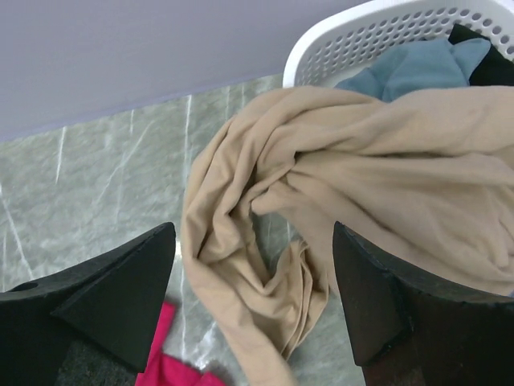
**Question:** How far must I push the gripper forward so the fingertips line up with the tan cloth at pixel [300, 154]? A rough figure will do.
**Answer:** 0.09 m

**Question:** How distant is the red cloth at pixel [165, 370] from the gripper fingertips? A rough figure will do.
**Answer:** 0.26 m

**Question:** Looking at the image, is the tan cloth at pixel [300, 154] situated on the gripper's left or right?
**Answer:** Right

